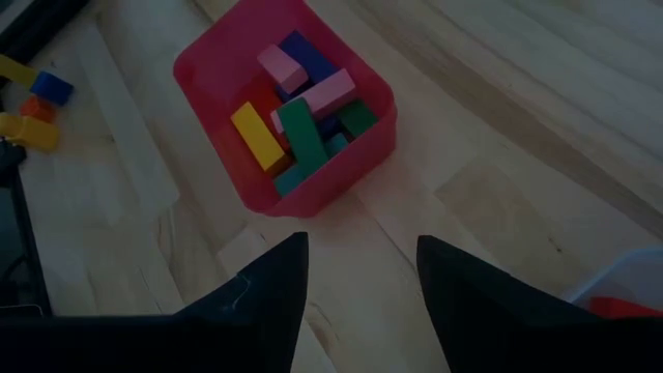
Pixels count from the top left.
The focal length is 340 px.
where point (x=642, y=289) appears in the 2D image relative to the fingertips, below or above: Below
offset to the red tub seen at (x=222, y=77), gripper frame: Left by 12cm; up by 4cm; forward by 25cm
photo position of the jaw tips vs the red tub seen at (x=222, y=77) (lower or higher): Lower
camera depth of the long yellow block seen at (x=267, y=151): 30cm
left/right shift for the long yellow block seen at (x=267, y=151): Left by 7cm
